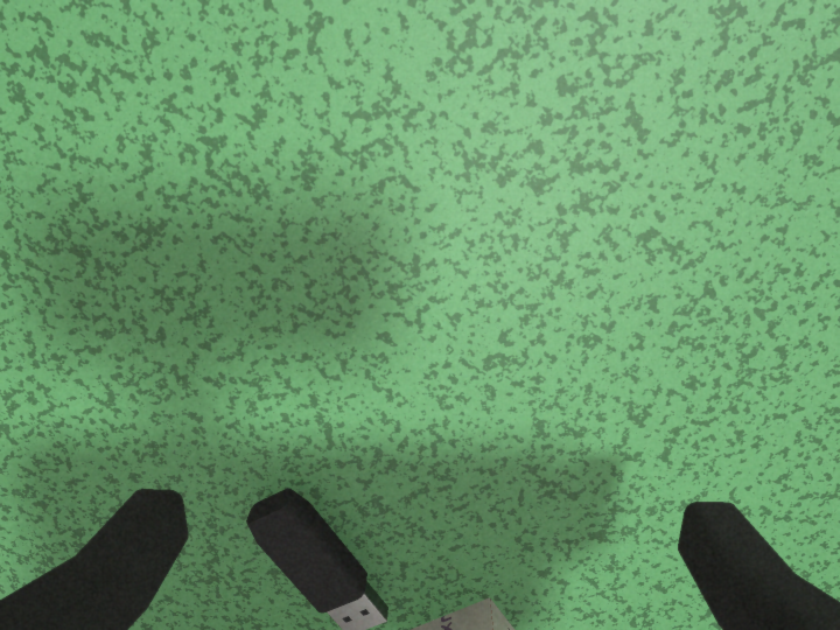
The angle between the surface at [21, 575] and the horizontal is 0°.
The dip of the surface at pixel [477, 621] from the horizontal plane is 90°.
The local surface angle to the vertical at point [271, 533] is 83°.
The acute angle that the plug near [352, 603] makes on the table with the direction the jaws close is 60°.
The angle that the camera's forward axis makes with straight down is 25°.
